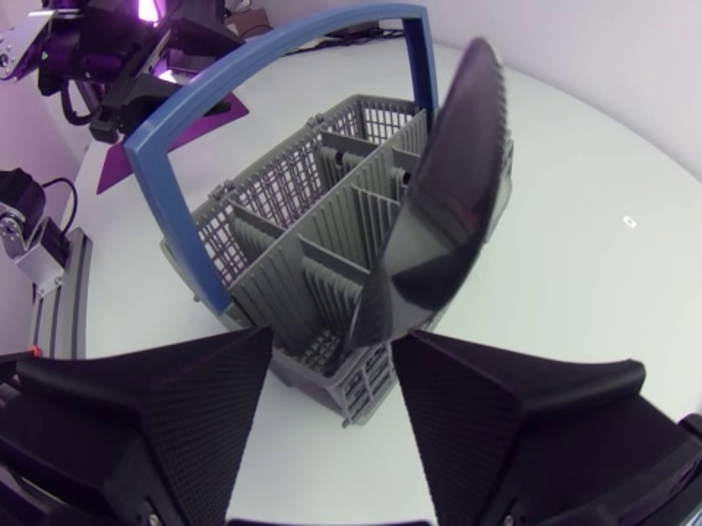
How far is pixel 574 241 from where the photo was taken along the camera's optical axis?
28.6 cm

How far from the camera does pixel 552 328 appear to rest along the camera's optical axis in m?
0.24

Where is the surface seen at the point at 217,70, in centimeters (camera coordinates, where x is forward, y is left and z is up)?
(9.9, 4.8, 7.0)

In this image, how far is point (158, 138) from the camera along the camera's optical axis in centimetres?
9.1

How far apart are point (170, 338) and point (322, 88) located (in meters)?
0.54

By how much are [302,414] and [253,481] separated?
0.07m

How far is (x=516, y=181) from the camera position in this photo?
0.35 m

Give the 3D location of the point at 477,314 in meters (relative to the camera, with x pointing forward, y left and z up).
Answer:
(0.259, -0.105, -0.044)

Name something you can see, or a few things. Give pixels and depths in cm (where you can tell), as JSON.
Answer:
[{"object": "broad black utensil", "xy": [451, 174]}, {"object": "cutlery basket", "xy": [265, 219]}, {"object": "blue handle", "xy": [249, 60], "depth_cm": 10.5}]

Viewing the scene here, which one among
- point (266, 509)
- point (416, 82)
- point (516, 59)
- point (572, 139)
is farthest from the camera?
point (516, 59)

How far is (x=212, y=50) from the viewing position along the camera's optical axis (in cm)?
23.3

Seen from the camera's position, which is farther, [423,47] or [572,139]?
[572,139]

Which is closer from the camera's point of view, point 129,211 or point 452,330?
point 452,330

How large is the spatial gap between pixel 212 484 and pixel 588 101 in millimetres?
736

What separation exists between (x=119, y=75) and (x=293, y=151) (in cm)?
16.5

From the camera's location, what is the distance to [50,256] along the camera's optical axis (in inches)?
12.04

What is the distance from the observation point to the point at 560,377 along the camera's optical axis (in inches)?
2.13

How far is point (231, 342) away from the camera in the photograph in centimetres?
8.8
